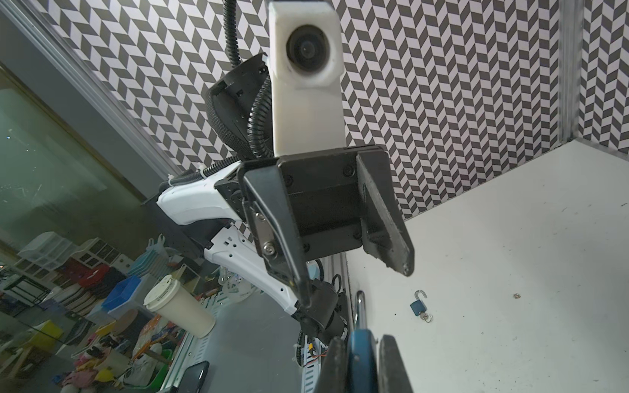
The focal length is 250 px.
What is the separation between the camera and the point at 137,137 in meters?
0.658

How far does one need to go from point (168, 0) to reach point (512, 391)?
0.863 m

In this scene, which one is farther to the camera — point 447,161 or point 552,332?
point 447,161

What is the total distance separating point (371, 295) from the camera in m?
0.559

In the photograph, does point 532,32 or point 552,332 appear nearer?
point 552,332

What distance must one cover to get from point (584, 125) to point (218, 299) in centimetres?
118.3

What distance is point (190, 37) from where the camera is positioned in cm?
58.0

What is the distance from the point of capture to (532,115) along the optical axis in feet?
1.967

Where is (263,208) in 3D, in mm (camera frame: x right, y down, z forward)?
(-23, 6, 123)

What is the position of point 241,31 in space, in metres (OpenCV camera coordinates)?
(-0.141, -0.315, 0.567)

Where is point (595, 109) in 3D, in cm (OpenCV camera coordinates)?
(67.7, -20.5, 51.3)

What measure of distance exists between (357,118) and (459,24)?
28.9cm

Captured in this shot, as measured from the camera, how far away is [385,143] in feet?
2.161

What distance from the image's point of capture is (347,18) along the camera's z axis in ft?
1.779

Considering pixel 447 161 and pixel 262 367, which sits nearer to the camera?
pixel 262 367

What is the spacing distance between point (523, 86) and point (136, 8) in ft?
2.829

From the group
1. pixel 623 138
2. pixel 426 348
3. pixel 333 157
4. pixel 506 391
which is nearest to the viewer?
pixel 333 157

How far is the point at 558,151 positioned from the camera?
579 millimetres

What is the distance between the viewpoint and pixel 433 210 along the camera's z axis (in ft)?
2.169

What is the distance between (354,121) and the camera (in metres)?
0.636

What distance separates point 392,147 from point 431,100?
144 millimetres

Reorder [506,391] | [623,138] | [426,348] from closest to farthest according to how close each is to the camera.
[506,391], [426,348], [623,138]

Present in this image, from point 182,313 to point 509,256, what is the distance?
0.835 meters
